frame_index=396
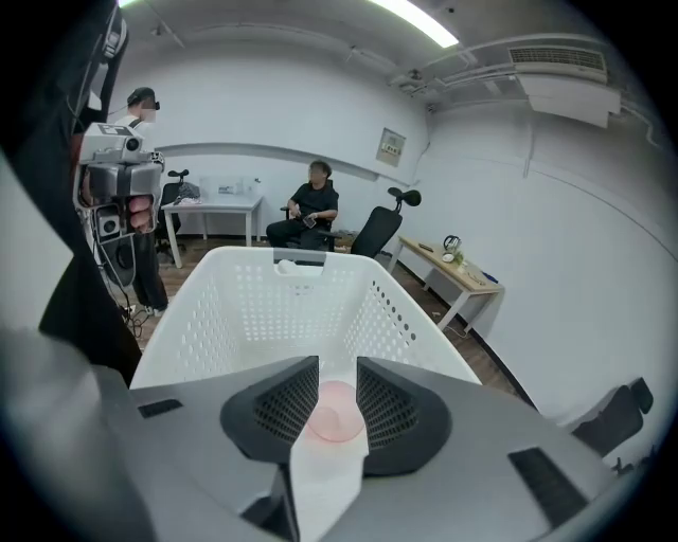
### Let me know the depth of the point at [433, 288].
about 2.45 m

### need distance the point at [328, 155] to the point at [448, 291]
about 2.75 m

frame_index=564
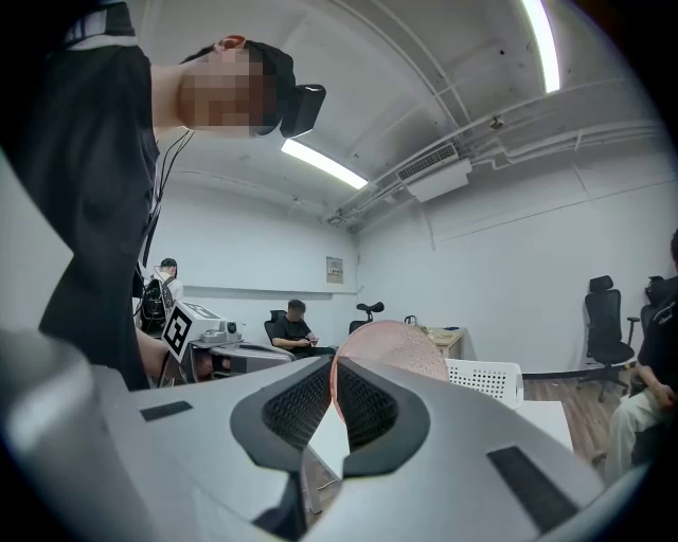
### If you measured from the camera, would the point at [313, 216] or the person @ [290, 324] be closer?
the person @ [290, 324]

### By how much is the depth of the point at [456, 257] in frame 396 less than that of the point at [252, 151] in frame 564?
0.33 m

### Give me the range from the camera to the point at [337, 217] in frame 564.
about 3.21 m

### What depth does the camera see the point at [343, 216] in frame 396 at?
about 2.70 m

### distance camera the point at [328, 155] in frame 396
about 2.00 m

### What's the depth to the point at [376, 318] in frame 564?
about 3.27 m

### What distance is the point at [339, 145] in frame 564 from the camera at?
about 1.94 m

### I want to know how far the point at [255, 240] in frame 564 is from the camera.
about 2.44 m

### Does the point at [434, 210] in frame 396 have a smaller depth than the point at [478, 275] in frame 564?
no

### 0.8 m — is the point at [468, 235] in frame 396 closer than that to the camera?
no

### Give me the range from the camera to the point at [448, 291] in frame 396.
about 2.20 m

